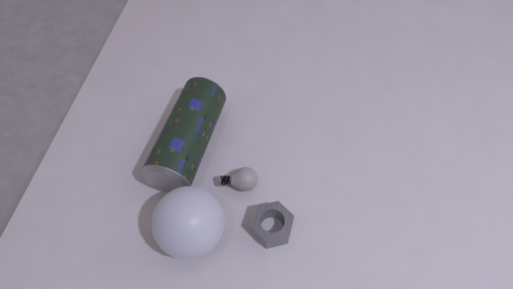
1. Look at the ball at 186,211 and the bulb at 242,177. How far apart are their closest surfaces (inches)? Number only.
1
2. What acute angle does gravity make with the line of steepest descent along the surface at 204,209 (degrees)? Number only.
55
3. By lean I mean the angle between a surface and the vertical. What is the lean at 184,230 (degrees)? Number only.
54
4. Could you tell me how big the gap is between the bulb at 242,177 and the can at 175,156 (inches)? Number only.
1
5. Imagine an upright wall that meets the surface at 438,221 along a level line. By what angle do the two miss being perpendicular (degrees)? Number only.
0
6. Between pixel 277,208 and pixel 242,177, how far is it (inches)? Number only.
2
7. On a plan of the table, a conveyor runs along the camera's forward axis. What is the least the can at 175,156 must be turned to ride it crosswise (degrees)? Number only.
76
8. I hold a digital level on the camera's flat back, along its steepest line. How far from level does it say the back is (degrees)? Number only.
35
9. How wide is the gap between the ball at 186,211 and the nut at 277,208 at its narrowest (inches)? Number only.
1
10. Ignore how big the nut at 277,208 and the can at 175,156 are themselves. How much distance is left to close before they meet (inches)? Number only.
3
